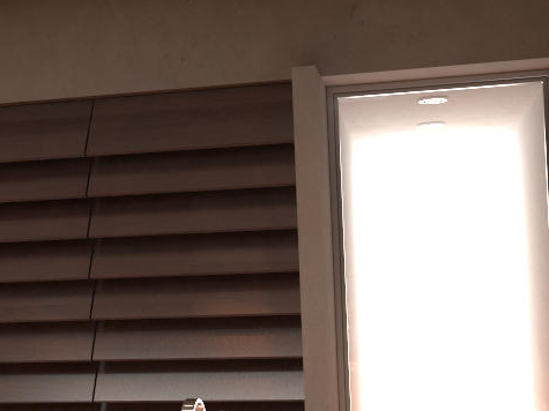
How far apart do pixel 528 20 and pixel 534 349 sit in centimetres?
144

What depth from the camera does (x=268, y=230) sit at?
4.64m

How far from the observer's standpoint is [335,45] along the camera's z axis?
463 centimetres

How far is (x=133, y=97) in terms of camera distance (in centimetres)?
483

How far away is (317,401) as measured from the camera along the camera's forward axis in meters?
4.29

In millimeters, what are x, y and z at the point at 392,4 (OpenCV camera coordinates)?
(508, -879, 4613)

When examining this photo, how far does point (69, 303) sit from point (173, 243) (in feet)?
1.85

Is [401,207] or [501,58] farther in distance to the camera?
[401,207]

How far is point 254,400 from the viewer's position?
450 centimetres

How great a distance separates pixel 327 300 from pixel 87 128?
138 centimetres

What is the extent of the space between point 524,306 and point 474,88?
39.9 inches

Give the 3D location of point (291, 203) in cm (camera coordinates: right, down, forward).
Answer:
(7, -1, 459)

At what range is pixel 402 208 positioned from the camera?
4828mm

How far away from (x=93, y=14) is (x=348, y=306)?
1.82 metres

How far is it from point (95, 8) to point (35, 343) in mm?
1602

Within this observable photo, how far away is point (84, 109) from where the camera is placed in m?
4.84

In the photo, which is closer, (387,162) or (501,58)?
(501,58)

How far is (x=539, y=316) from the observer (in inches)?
186

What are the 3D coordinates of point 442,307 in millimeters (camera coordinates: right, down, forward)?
(759, 469, 4772)

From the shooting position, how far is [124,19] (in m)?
4.78
